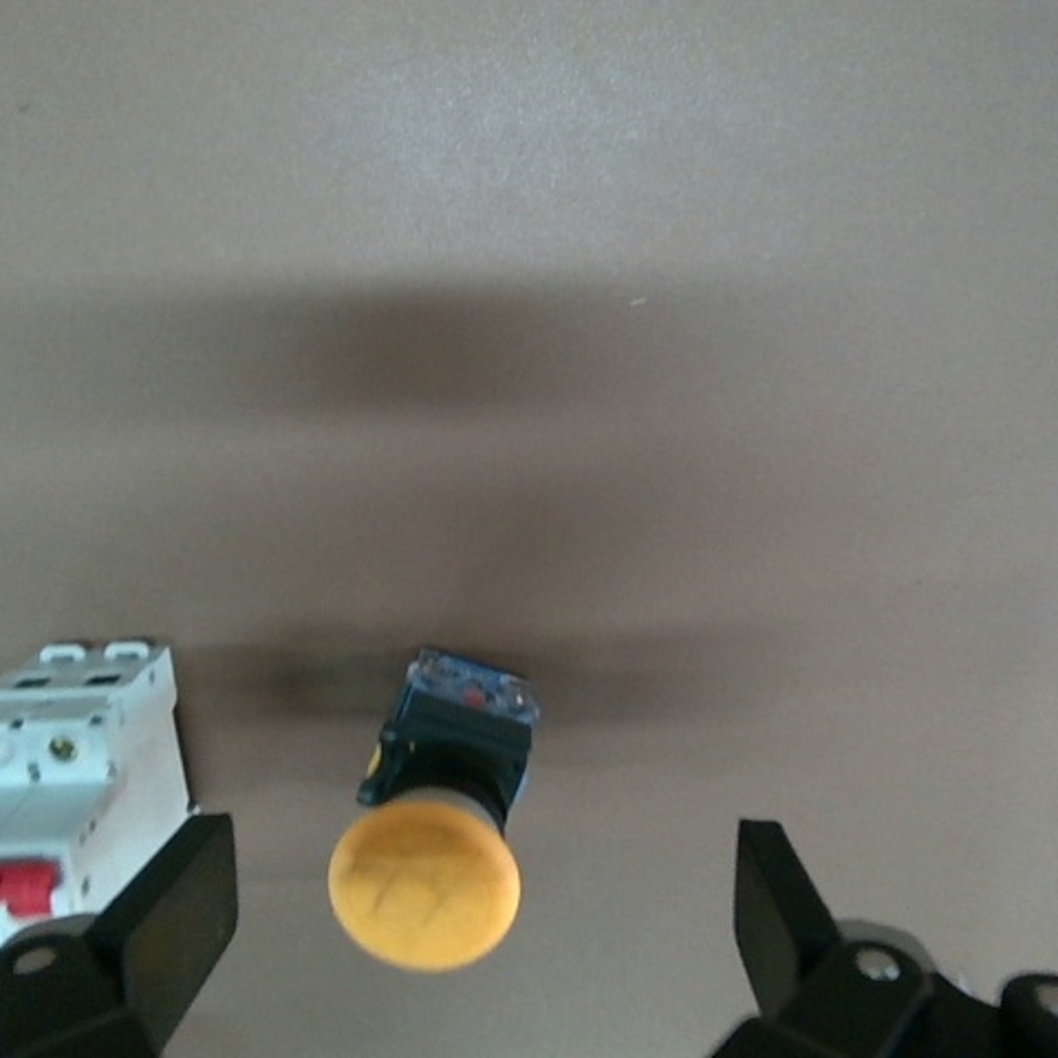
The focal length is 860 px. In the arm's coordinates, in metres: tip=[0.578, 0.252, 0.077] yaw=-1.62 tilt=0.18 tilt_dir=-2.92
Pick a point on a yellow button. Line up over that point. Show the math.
Yellow button: pixel (428, 849)
Spot straight below the gripper: (493, 807)
Gap right in the picture ≈ -0.013 m
Gap up in the picture ≈ -0.004 m
Picture right, in the arm's axes = (cos(yaw), sin(yaw)) = (cos(-1.62), sin(-1.62)) = (-0.049, -0.999)
Picture up, in the arm's axes = (-sin(yaw), cos(yaw)) = (0.999, -0.049)
Move = gap right × picture right + gap up × picture up = -0.013 × (-0.049, -0.999) + (-0.004) × (0.999, -0.049) = (-0.003, 0.013) m
Goal = tip + move = (0.578, 0.252) + (-0.003, 0.013) = (0.575, 0.265) m
Length of the move = √((-0.003)² + 0.013²) = 0.013 m
Already lined up (within 0.02 m)? 0.013 < 0.02, so yes
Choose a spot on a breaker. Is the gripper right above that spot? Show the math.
Breaker: pixel (38, 803)
Spot straight below the gripper: (493, 807)
Gap right in the picture ≈ -0.103 m
Gap up in the picture ≈ -0.008 m
Picture right, in the arm's axes = (cos(yaw), sin(yaw)) = (cos(-1.62), sin(-1.62)) = (-0.049, -0.999)
Picture up, in the arm's axes = (-sin(yaw), cos(yaw)) = (0.999, -0.049)
Move = gap right × picture right + gap up × picture up = -0.103 × (-0.049, -0.999) + (-0.008) × (0.999, -0.049) = (-0.003, 0.103) m
Goal = tip + move = (0.578, 0.252) + (-0.003, 0.103) = (0.575, 0.355) m
Length of the move = √((-0.003)² + 0.103²) = 0.103 m
Lined up (within 0.02 m)? 0.103 ≥ 0.02, so no
